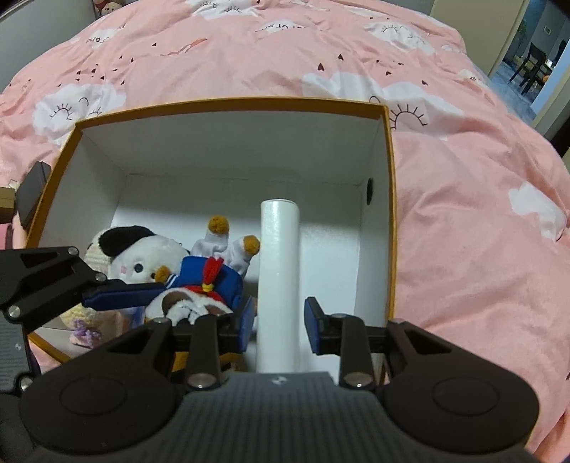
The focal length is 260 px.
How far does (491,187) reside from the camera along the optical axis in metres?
0.24

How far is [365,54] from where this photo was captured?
45.4cm

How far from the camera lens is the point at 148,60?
38.4 cm

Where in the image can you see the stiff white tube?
(279, 285)

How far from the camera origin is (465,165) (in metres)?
0.24

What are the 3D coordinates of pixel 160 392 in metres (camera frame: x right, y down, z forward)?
(-0.026, 0.033, 0.047)

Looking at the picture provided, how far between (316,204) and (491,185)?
21.9 centimetres

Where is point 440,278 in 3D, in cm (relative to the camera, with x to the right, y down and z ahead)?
(11.9, 2.8, 17.2)

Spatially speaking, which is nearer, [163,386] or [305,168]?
[163,386]

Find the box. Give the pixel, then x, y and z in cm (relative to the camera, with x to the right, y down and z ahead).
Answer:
[228,107], at (-3.8, -9.9, 17.9)

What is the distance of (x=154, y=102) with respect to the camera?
29.7 centimetres

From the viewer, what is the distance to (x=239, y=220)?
267 mm

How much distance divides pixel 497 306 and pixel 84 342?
0.34 metres

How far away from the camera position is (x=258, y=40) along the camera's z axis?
1.529 ft

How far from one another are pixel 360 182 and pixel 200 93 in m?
0.23

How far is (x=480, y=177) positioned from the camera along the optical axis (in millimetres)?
243

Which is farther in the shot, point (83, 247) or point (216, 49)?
point (216, 49)

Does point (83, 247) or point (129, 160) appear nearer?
point (83, 247)

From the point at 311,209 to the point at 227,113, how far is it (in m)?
0.12
